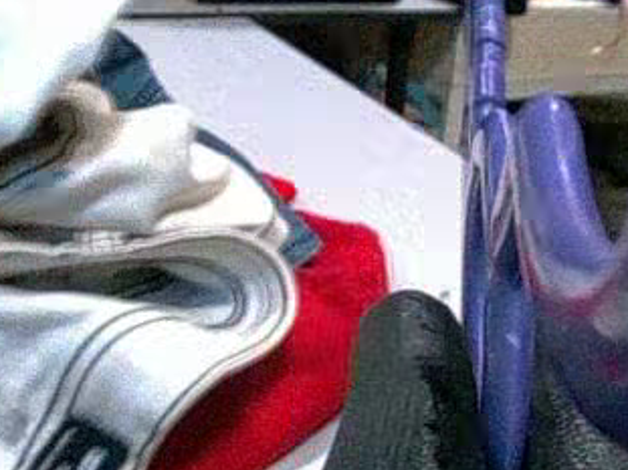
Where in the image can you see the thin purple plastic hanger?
[485, 204]

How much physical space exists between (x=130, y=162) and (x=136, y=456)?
3.71 inches

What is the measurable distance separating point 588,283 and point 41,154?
0.770 feet

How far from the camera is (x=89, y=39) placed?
25.4cm

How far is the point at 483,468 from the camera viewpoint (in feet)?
0.214

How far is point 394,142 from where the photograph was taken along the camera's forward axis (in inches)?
21.64

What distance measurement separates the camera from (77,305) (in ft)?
0.877

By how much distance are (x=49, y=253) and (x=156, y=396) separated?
0.182 ft

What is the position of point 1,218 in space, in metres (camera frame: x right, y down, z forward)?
(-0.097, -0.004, 0.271)

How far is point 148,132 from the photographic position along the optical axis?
27.9cm

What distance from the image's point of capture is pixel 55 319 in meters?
0.267

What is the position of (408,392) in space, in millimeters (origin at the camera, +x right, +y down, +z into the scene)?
(8, 14, 69)

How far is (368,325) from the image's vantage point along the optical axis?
0.083 m

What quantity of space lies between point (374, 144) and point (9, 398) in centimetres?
33.0

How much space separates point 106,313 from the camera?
10.42 inches

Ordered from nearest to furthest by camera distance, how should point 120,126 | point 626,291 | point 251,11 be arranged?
point 626,291, point 120,126, point 251,11

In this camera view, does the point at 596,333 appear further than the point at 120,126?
No

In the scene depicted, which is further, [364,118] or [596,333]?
[364,118]
